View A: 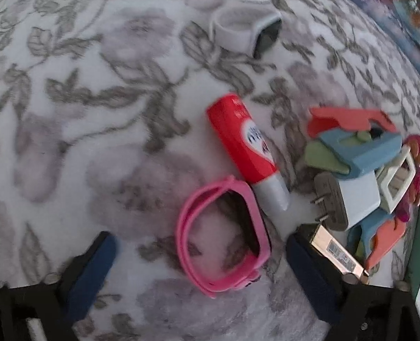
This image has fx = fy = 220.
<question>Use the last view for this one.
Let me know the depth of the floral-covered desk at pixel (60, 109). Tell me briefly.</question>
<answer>11.5 cm or so.</answer>
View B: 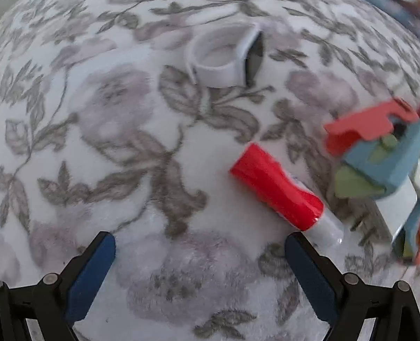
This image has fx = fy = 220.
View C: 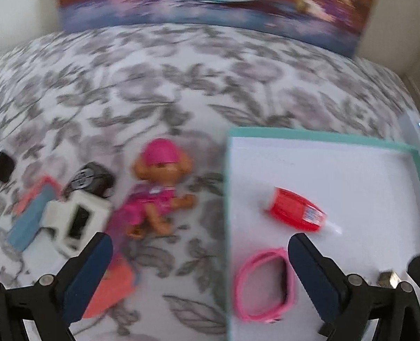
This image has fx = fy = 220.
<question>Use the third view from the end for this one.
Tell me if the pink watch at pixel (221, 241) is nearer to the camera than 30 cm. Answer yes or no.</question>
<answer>yes</answer>
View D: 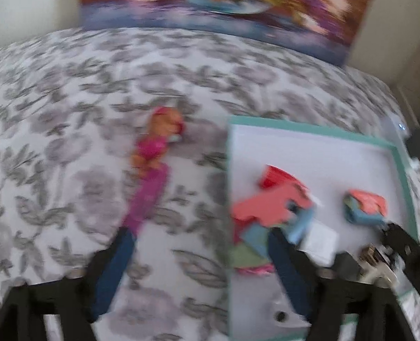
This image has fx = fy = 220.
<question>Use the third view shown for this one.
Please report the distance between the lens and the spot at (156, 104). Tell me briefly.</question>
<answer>The depth is 22.6 cm.</answer>
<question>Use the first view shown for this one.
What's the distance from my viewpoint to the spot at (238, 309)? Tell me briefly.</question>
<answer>Its depth is about 11.5 cm.</answer>
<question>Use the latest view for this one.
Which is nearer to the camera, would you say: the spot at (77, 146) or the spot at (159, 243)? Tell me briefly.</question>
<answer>The spot at (159, 243) sits closer.</answer>
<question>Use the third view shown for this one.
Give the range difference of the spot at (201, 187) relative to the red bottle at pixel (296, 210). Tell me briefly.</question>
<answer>That's about 2.7 cm.</answer>
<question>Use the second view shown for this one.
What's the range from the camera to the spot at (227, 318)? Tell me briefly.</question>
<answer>Depth: 9.9 cm.</answer>
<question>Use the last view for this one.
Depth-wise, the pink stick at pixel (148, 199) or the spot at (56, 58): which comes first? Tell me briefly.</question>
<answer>The pink stick at pixel (148, 199) is the nearer one.</answer>
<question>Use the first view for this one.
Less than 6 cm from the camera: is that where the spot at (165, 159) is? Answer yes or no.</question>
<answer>no</answer>
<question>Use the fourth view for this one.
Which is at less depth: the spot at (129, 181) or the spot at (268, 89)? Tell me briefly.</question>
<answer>The spot at (129, 181), it seems.</answer>
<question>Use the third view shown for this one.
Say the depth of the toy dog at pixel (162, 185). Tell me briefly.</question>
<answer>Close to 15.5 cm.</answer>
